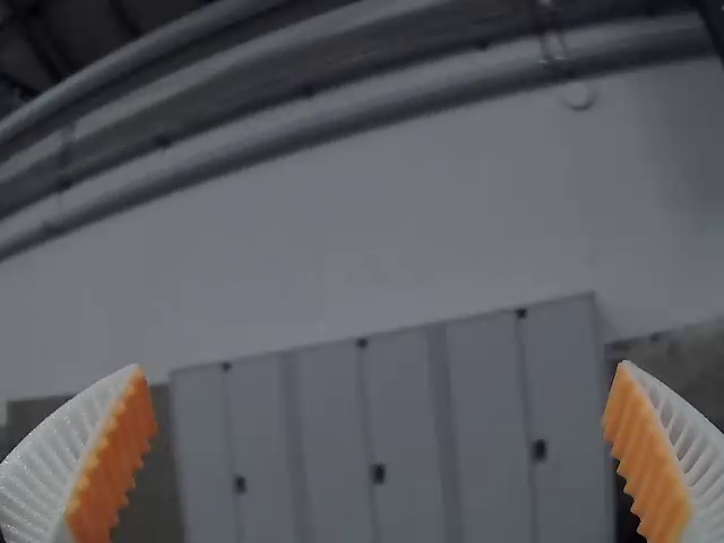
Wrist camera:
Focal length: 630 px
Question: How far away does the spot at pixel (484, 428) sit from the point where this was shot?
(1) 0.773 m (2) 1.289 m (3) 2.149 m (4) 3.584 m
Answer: 4

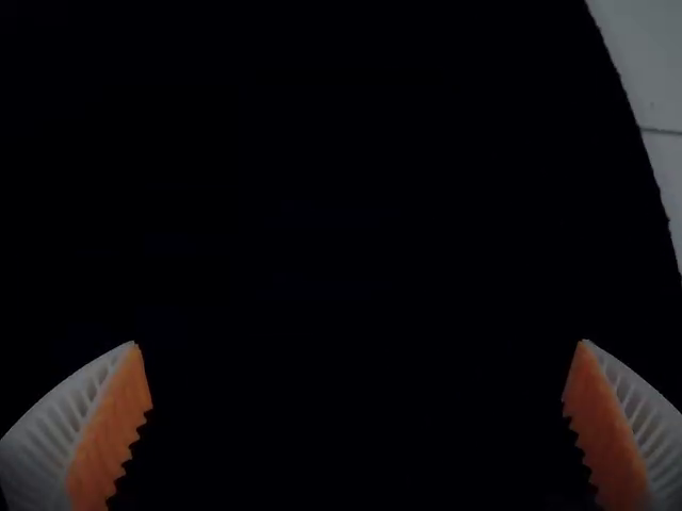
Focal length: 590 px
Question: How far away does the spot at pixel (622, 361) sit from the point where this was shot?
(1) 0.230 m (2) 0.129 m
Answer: 1

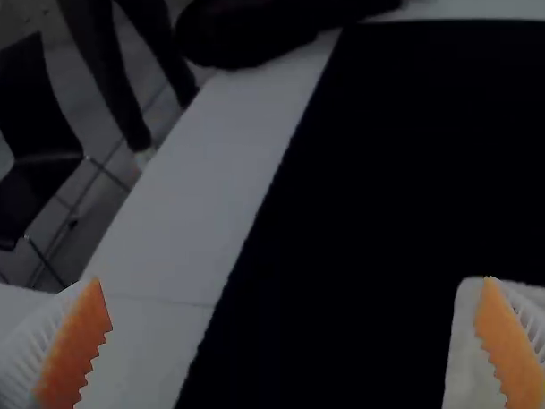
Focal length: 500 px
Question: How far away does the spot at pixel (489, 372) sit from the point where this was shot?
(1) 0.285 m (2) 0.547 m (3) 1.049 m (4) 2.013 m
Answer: 1

